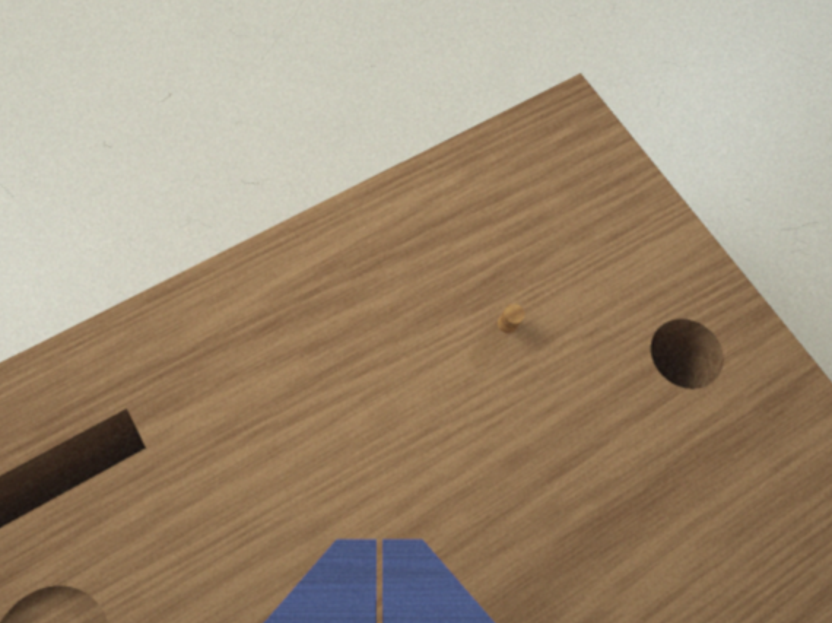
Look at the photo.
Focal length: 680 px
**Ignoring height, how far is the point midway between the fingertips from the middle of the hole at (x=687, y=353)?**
Approx. 0.09 meters

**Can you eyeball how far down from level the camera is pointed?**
Approx. 69 degrees

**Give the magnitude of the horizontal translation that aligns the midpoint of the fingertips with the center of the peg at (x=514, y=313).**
Approx. 0.06 meters

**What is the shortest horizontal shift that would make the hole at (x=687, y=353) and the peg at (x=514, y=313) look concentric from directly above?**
Approx. 0.04 meters

